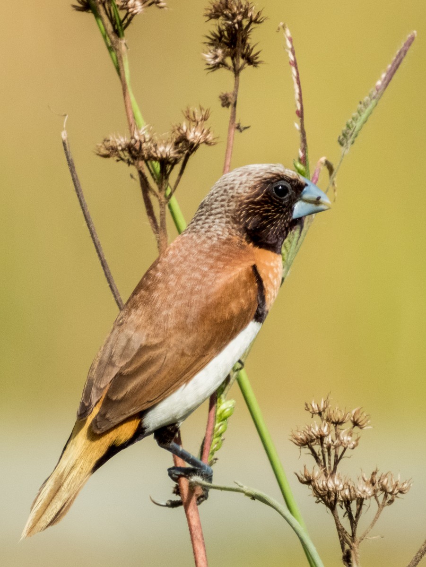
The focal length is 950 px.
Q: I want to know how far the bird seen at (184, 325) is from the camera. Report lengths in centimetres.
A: about 21.7 cm
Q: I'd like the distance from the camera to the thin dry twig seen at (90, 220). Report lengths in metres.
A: about 0.206 m
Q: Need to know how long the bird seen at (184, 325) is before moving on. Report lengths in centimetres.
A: about 10.4 cm
